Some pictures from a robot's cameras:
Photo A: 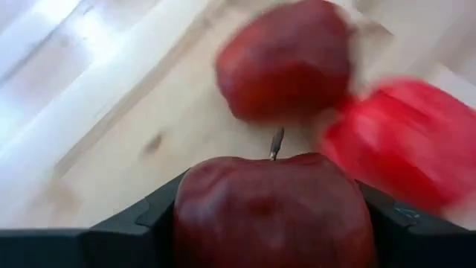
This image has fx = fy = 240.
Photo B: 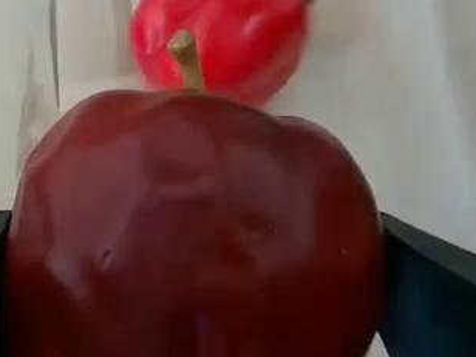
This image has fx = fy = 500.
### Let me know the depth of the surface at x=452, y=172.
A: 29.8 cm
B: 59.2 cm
A

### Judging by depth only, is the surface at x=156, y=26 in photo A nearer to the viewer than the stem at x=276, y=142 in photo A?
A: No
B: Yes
A

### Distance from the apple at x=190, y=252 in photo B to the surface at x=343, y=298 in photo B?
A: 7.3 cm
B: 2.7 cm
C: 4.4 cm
B

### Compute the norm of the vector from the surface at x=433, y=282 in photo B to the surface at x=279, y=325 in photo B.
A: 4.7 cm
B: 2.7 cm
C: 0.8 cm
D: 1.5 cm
B

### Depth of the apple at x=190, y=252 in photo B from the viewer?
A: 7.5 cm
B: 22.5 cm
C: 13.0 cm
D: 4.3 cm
A

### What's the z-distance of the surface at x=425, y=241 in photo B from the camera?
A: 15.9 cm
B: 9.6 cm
B

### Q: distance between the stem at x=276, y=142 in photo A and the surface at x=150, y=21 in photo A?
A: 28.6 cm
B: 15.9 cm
B

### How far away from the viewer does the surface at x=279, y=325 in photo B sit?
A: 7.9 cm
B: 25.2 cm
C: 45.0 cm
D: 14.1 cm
A

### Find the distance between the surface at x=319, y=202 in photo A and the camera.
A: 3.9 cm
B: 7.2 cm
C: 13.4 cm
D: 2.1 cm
B

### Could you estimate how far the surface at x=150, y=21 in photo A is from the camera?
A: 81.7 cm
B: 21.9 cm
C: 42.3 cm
B

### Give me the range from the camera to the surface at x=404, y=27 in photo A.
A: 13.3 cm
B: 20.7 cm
B

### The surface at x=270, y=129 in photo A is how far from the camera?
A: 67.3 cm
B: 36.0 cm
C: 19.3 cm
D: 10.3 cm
C

